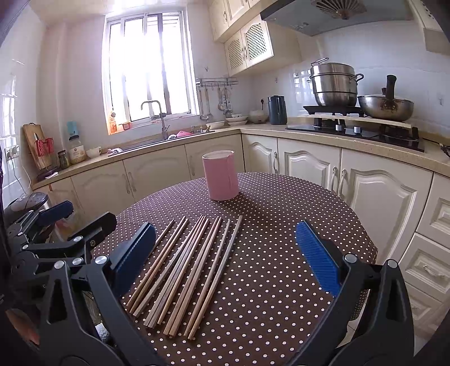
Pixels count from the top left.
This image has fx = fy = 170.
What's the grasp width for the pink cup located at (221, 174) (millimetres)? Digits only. 78
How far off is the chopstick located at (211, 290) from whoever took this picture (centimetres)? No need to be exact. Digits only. 19
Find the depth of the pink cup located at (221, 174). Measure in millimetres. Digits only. 419
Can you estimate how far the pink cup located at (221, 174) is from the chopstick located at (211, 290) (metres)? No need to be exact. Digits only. 0.28
